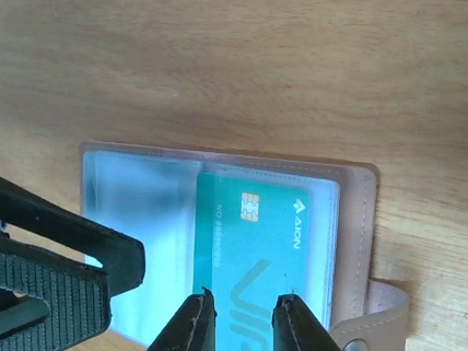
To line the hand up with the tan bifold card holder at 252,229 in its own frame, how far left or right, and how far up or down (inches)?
0.1 to the right, 1.0 down
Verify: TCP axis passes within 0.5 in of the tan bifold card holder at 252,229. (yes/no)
no
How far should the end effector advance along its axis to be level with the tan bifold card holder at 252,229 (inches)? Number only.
2.8
